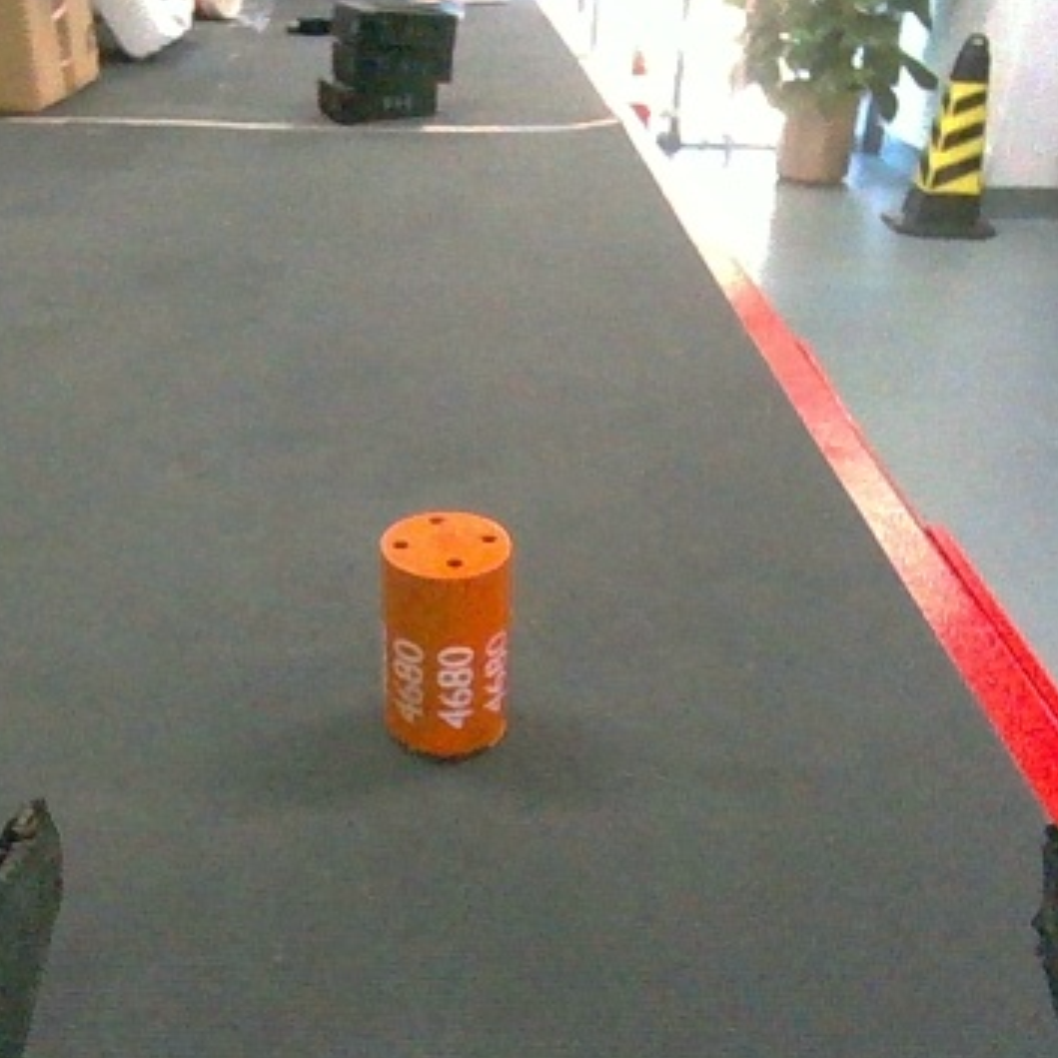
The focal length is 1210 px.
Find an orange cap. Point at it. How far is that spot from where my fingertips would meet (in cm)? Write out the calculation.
Where the fingertips would meet: pixel (536, 845), depth ≈ 10.1 cm
Orange cap: pixel (445, 633), depth ≈ 40.7 cm
Forward = object depth - fingertip depth = 40.7 - 10.1 = 30.6 cm
Right of the fingertips ≈ -0.4 cm
Down from the fingertips ≈ -0.3 cm
Straight-line distance = √(forward² + right² + down²) = √(30.6² + (-0.4)² + (-0.3)²) = 30.6 cm
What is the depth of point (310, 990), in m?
0.349
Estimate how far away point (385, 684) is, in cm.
43.8
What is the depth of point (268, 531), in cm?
58.6
